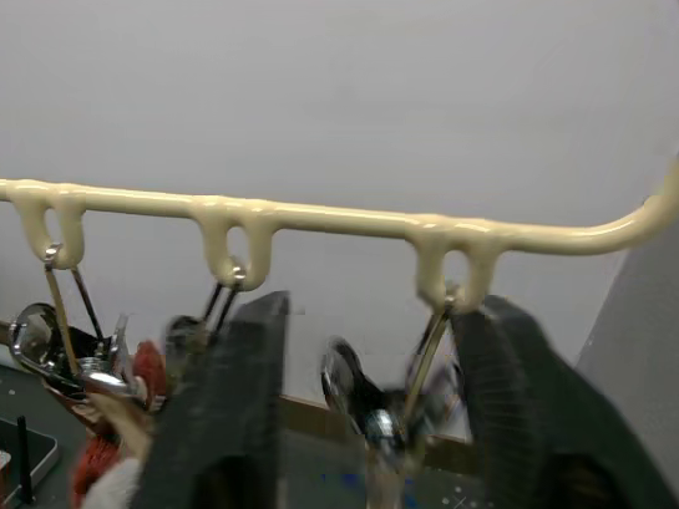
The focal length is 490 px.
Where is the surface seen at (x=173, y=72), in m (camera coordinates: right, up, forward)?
(-0.273, 0.299, 0.779)

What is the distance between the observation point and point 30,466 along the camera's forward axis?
0.868 meters

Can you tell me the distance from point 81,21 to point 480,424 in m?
0.916

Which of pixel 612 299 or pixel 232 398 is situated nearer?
pixel 232 398

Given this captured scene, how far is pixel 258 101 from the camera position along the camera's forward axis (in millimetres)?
778

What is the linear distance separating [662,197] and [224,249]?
0.292 ft

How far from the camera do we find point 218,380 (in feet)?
0.233

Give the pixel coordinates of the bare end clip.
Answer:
[389,423]

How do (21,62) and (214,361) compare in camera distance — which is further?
(21,62)

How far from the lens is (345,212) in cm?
10.4

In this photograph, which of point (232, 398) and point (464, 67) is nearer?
point (232, 398)

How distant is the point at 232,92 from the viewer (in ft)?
2.555

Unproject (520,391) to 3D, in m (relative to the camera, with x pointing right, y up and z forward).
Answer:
(0.026, -0.020, 0.071)

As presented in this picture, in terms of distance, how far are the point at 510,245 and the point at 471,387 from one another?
30mm

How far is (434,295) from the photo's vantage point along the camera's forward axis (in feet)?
0.333

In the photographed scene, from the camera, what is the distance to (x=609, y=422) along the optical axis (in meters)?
0.068

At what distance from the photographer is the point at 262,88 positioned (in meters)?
0.769
